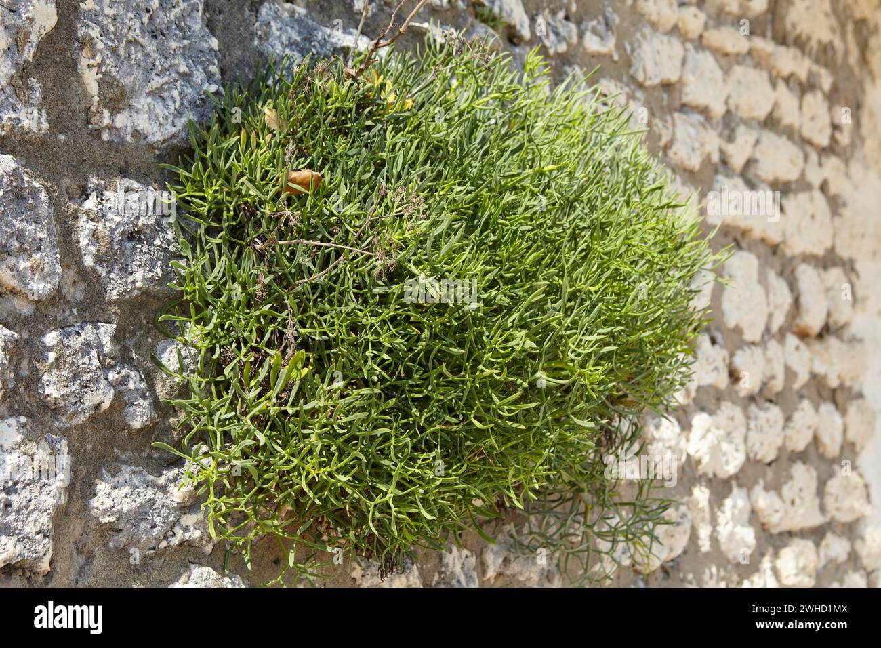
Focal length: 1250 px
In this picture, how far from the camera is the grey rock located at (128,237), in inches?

47.5 in

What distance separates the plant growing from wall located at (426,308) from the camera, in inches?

47.3 in

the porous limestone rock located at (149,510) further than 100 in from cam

No

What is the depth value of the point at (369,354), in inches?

46.0 in

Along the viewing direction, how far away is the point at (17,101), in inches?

45.0 in

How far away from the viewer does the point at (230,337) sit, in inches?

47.2 in

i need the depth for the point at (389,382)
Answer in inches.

47.1 in

